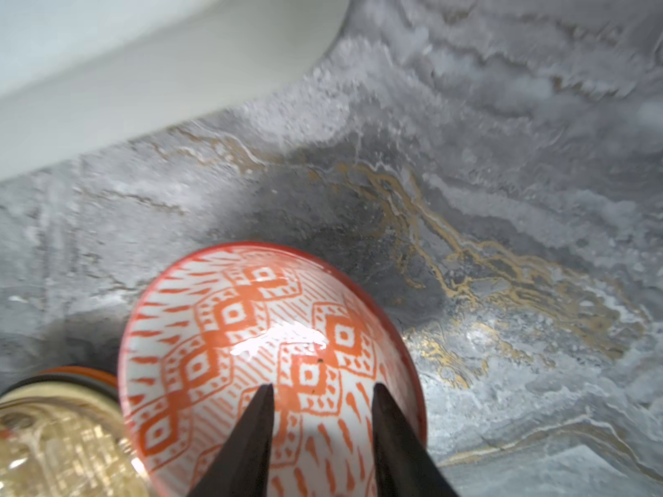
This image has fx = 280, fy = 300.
Prompt: Need to know if point [190, 257] is further from the camera than point [431, 383].
a: Yes b: No
Response: b: No

Prompt: Range to point [128, 31]?
a: 14.6 cm b: 10.0 cm
Response: a: 14.6 cm

Prompt: What distance is there between point [477, 438] and point [190, 257]?
a: 7.1 cm b: 16.1 cm c: 10.7 cm
Response: b: 16.1 cm

Prompt: Distance, point [590, 138] to point [431, 383]?
a: 5.8 cm b: 3.9 cm c: 12.6 cm d: 8.6 cm
Response: c: 12.6 cm

Prompt: Next: depth of point [232, 171] minus depth of point [570, 196].
a: 1.4 cm b: 2.6 cm
Response: b: 2.6 cm

Prompt: Depth estimate for point [590, 138], please.
a: 4.4 cm b: 12.0 cm c: 19.8 cm d: 7.3 cm
Response: b: 12.0 cm

Prompt: Point [477, 438] closer than 8.3 cm to the lens?
a: No b: Yes
Response: a: No

Prompt: what's the real distance point [128, 31] to point [232, 171]
a: 9.1 cm b: 2.6 cm c: 3.9 cm d: 6.0 cm
Response: a: 9.1 cm

